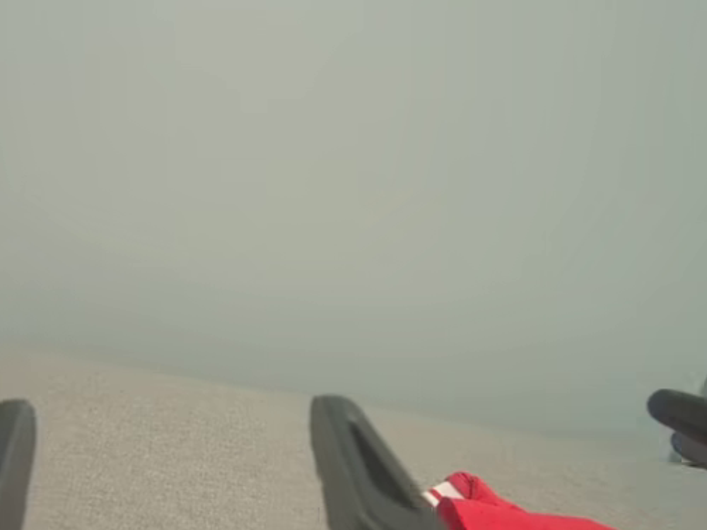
Q1. What depth does the camera see the spot at <596, 259> at in mm? A rough figure will do. Answer in JSON.
A1. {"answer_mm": 869}

Q2. For the spot at <448, 134> and the spot at <547, 508>, how much farther from the camera is the first in mm? A rough figure will do. Answer in JSON.
A2. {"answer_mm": 363}

Q3. Estimate depth: the spot at <348, 174>. Answer in mm. A rough figure will do. Answer in JSON.
A3. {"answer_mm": 813}

Q4. What distance separates the spot at <692, 150> from the camera in mm? A rough figure will do. Answer in JSON.
A4. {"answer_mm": 851}

Q5. Tell me how far into the scene the spot at <653, 51> sits, measured from the camera. Answer in mm. A rough figure will do. Answer in JSON.
A5. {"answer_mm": 821}

Q6. What depth does the camera see the spot at <27, 188> at in mm? A rough figure will do. Answer in JSON.
A6. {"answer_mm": 773}

Q7. What is the distance between the spot at <448, 134> and the spot at <692, 150>, measured point to point in mm? A rough figure will do. Answer in JSON.
A7. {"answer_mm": 255}

Q8. Distance of the spot at <27, 188> relative to the spot at <348, 174> in mm? A rough figure will do. Answer in JSON.
A8. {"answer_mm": 371}

